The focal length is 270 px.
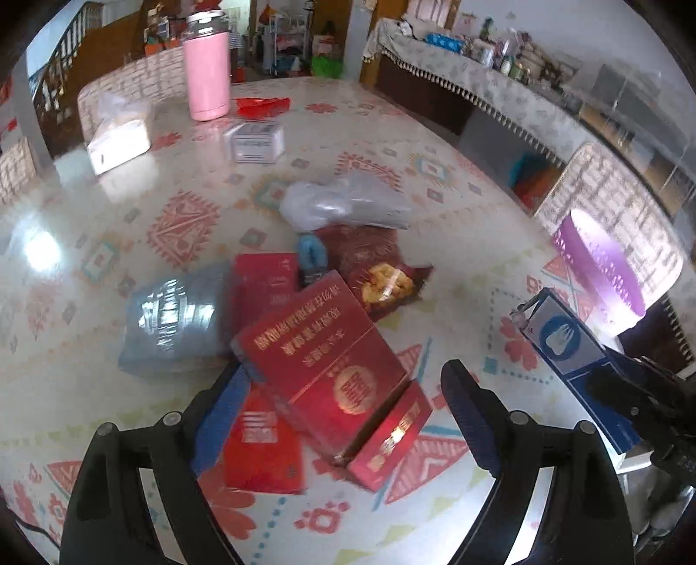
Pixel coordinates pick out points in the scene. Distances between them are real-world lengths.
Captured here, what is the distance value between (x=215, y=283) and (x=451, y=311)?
15.8 centimetres

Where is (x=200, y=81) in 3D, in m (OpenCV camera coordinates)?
(-0.207, -0.296, 0.249)

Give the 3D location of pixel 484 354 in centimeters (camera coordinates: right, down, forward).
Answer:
(9.9, 4.7, 17.0)

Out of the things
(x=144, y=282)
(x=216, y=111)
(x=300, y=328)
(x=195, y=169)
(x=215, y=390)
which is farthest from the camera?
(x=216, y=111)

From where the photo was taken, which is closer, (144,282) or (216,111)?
(144,282)

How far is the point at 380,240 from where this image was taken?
172mm

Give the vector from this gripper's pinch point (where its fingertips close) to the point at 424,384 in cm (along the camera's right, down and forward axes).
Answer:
(4.9, 2.4, 2.4)

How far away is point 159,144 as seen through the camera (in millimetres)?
272

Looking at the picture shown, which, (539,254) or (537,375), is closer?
(537,375)

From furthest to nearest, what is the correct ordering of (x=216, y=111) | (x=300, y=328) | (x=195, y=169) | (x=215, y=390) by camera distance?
(x=216, y=111) → (x=195, y=169) → (x=300, y=328) → (x=215, y=390)

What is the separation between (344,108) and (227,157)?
0.230 meters

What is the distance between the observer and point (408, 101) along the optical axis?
1172 mm

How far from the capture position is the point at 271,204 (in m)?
0.220

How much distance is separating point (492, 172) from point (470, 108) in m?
0.463

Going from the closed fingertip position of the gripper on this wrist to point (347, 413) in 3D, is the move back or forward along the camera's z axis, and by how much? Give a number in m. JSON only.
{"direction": "back", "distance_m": 0.030}

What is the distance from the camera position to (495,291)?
20.2cm

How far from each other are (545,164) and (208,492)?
147.9cm

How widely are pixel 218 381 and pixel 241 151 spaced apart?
0.796 ft

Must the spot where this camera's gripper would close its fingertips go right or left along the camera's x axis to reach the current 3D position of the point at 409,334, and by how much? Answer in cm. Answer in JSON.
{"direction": "right", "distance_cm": 4.1}

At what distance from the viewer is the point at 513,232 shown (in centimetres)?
25.3

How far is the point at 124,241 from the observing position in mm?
180

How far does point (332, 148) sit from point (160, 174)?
0.208m

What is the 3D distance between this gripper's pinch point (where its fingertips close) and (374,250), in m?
0.072

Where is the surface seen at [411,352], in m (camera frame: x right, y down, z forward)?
(0.041, 0.040, 0.165)

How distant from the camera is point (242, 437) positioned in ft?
0.333

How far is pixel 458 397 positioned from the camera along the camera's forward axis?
0.288 feet

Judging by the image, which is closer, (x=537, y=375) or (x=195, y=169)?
(x=537, y=375)
